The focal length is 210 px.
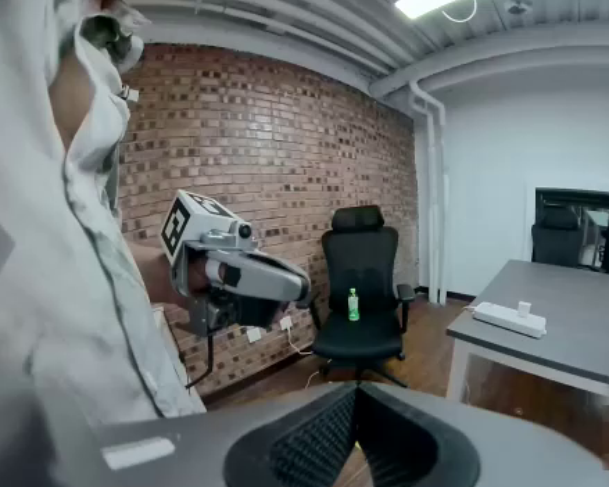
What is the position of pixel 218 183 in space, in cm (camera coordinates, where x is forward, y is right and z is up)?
(114.0, -46.1, 32.0)

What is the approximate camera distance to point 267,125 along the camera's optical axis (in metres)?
1.256

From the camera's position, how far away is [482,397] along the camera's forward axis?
25.87 inches

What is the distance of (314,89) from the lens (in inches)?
55.10

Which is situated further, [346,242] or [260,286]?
[346,242]

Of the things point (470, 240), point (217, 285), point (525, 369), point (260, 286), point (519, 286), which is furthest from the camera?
point (470, 240)

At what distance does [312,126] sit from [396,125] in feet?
3.289

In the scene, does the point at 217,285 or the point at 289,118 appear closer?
the point at 217,285

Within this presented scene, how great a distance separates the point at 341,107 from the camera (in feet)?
5.009

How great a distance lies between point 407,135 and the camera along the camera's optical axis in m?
1.962

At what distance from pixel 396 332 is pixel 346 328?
26.5 cm

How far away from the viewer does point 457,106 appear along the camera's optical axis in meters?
1.555

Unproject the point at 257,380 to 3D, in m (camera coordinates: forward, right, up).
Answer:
(1.204, -0.347, -0.863)

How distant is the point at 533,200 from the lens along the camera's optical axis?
1.099 m

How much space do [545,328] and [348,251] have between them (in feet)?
3.256

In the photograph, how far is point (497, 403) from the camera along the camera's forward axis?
58.1 cm

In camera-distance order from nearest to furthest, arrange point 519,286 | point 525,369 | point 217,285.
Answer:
point 217,285, point 525,369, point 519,286

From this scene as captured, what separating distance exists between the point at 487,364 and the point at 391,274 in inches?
35.53

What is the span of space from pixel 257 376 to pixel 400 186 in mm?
2020

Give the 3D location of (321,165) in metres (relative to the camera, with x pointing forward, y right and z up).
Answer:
(1.457, 0.101, 0.539)

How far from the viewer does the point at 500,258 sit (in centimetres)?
136.5

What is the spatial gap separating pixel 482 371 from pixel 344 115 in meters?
2.062

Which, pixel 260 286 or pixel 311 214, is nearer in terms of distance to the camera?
pixel 260 286
